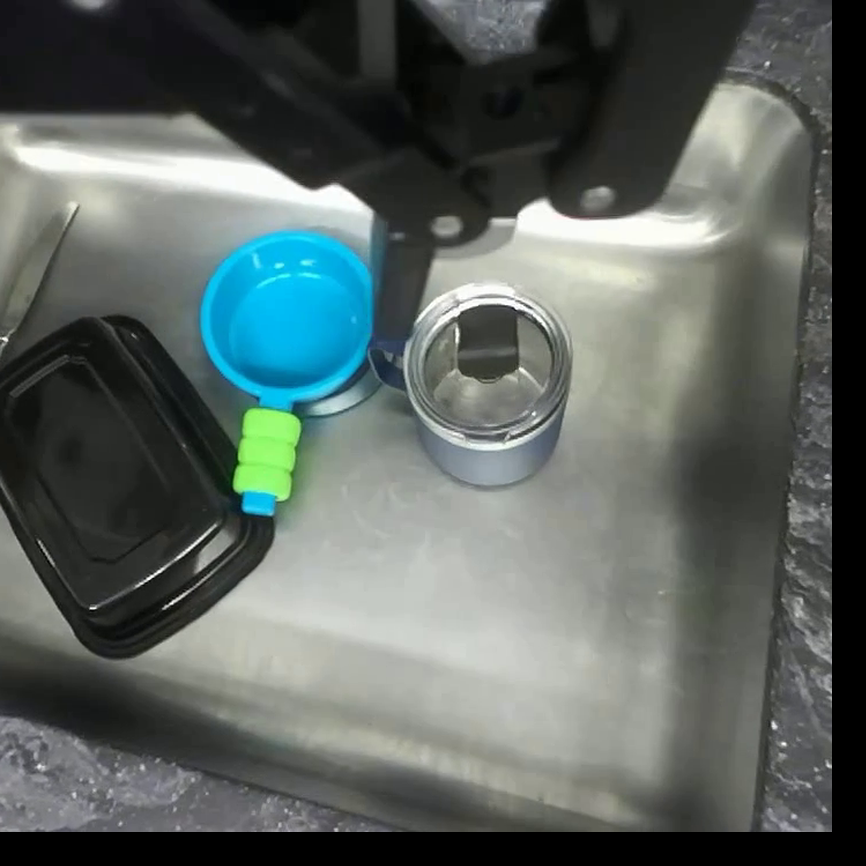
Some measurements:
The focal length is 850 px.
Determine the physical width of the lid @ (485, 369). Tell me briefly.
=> The width across the lid @ (485, 369) works out to 85 mm.
